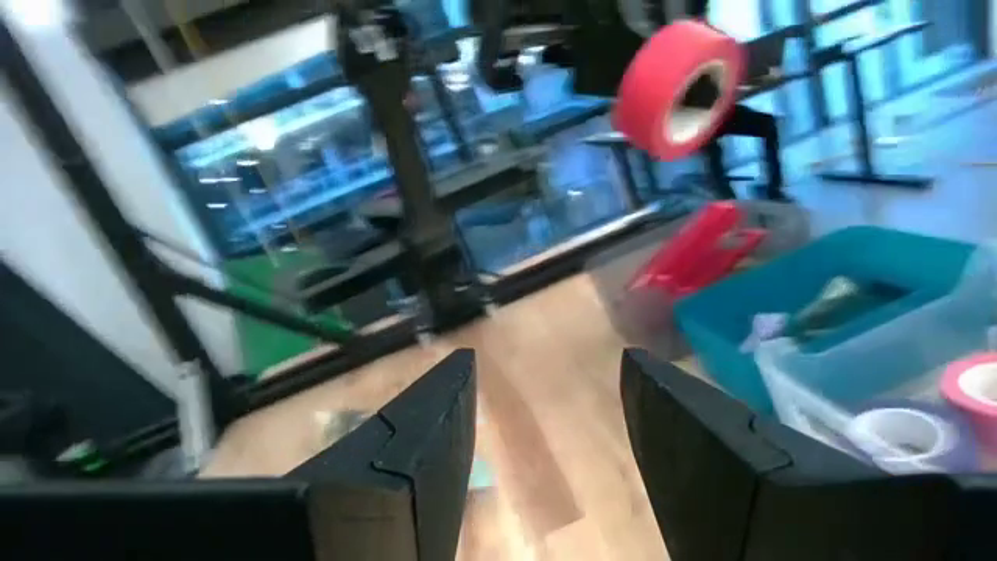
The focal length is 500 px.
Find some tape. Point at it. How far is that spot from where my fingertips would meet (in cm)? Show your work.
Where the fingertips would meet: pixel (557, 365), depth ≈ 10.9 cm
Tape: pixel (676, 95), depth ≈ 22.9 cm
Ahead = object depth − fingertip depth = 22.9 − 10.9 = 12.0 cm
Right of the fingertips ≈ 6.7 cm
Down from the fingertips ≈ -10.3 cm
Distance = √(ahead² + right² + down²) = √(12.0² + 6.7² + (-10.3)²) = 17.2 cm
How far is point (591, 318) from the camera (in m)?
0.618
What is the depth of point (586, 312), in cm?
63.7
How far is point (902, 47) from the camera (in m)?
3.772
